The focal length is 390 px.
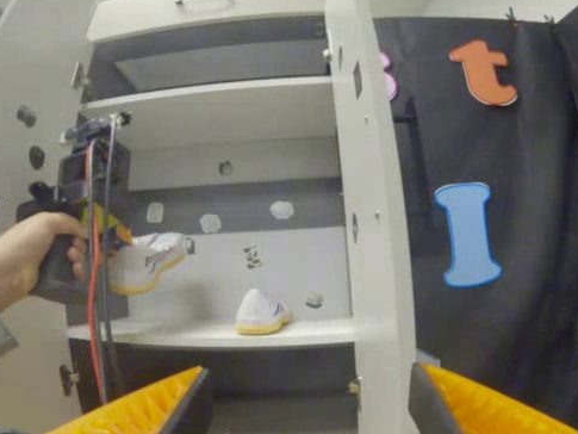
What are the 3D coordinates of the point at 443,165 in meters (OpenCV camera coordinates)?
(0.442, -0.168, 1.021)

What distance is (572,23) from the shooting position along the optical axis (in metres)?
0.913

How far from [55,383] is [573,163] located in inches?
56.39

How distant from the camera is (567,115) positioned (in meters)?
0.963

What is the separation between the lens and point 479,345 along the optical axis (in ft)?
3.061

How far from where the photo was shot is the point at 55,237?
1.084 feet

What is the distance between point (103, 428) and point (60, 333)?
0.530 metres

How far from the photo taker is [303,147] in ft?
2.949

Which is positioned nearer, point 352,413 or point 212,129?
point 352,413

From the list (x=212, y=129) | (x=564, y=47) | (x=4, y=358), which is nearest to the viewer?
(x=4, y=358)

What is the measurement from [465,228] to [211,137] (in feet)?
2.382

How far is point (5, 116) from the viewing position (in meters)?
0.407

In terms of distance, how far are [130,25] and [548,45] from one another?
52.70 inches

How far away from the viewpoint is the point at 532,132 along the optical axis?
98.9cm

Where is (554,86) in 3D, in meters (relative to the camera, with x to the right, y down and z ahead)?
(0.886, -0.500, 0.990)

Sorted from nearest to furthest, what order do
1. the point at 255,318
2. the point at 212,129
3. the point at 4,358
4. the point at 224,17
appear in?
the point at 4,358
the point at 255,318
the point at 224,17
the point at 212,129

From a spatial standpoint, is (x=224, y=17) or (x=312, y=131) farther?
(x=312, y=131)

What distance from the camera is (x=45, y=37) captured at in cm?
47.9

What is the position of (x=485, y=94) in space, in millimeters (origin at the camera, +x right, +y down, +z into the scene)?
(614, -437, 1034)

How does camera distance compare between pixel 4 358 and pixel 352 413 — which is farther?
pixel 352 413

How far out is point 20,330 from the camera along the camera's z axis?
1.338ft

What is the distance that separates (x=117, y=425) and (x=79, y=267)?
0.291 meters

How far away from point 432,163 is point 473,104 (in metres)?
0.282
